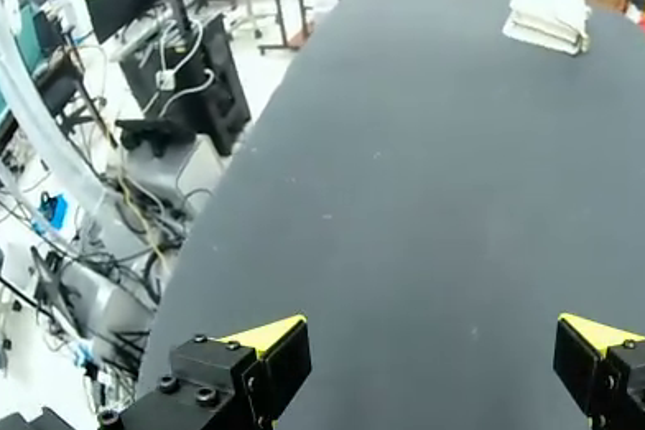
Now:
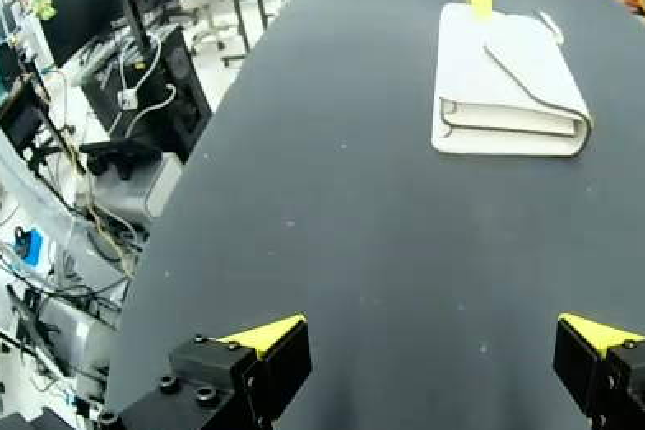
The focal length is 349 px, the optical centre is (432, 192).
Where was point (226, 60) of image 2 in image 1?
[262, 48]
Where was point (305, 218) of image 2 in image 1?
[343, 211]
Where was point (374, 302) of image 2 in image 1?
[395, 285]
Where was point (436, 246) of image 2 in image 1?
[451, 244]
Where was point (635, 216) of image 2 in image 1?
[626, 237]
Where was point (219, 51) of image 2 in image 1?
[256, 39]
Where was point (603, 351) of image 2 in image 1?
on the gripper
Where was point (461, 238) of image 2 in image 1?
[472, 240]
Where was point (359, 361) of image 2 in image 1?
[378, 331]
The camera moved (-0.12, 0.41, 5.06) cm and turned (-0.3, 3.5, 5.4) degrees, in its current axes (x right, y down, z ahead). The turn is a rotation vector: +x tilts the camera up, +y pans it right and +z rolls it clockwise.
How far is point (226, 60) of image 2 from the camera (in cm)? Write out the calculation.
Match in image 1: (262, 48)
Lens distortion: too large to triangulate
Depth ~ 171.8 cm
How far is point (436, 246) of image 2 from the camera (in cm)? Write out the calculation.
Match in image 1: (451, 244)
Lens distortion: small
Without the rotation = (451, 244) rotated by (0.3, -3.5, -5.4) degrees = (434, 241)
Parallax in y = 241 - 246 = -5 px, too small to triangulate
Depth ~ 24.4 cm
